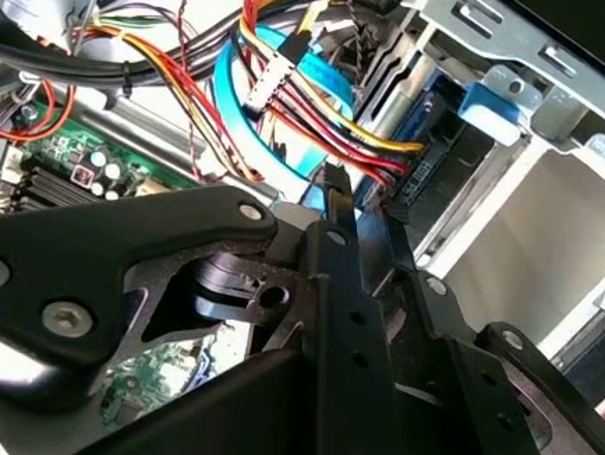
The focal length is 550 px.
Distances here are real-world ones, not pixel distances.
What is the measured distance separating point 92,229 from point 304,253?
1.72 inches

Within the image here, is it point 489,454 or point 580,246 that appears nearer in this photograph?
point 489,454

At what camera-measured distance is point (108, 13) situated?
287 millimetres

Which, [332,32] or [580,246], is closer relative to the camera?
[580,246]

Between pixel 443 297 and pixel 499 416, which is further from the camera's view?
pixel 443 297

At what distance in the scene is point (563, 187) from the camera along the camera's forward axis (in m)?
0.241

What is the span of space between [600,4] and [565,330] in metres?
0.095

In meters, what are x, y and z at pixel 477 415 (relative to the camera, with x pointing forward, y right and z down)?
(0.081, 0.026, 0.028)

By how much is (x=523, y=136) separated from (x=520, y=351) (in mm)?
71

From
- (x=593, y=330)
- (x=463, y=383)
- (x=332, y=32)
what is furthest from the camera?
(x=332, y=32)

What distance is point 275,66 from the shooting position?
0.150 m

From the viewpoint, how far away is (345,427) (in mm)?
68

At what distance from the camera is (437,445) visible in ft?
0.266

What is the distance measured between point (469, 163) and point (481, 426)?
0.100 m

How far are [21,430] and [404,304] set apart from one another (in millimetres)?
80

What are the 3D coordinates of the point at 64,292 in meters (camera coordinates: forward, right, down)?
(0.072, -0.031, 0.008)

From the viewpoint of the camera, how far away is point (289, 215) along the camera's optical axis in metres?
0.130

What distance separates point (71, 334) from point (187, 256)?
0.030 meters

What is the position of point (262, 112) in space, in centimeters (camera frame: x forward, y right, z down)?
(15.6, -1.1, -3.2)

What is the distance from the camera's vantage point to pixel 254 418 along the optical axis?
2.87 inches

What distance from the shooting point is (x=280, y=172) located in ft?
0.516

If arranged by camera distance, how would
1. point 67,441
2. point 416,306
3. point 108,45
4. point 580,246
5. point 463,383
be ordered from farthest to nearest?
point 108,45 > point 580,246 > point 416,306 > point 463,383 > point 67,441

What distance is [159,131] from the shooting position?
12.64 inches
